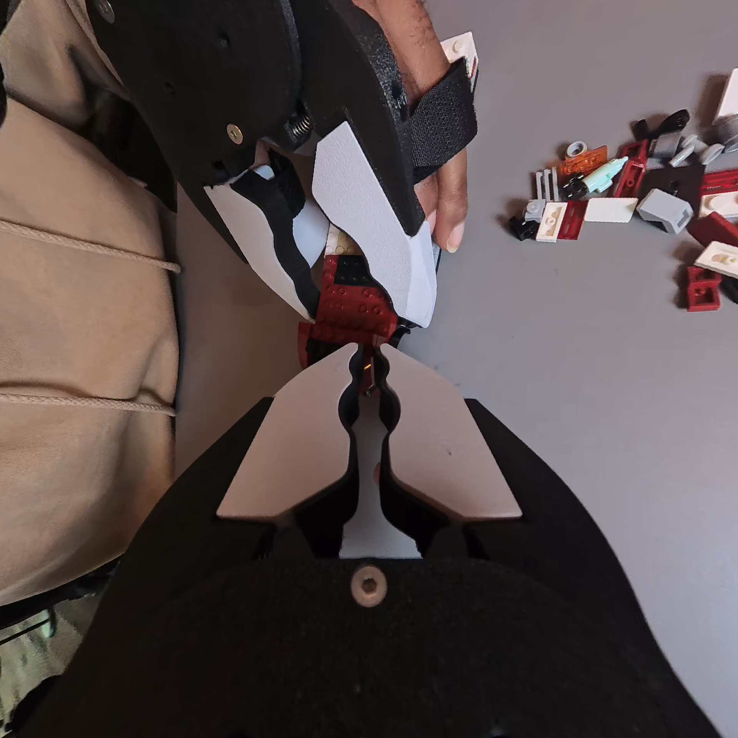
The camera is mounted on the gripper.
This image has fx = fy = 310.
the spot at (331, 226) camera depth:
0.184 m
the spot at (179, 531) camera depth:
0.061 m
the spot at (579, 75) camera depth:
0.138 m
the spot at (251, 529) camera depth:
0.061 m
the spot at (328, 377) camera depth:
0.105 m
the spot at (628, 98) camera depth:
0.129 m
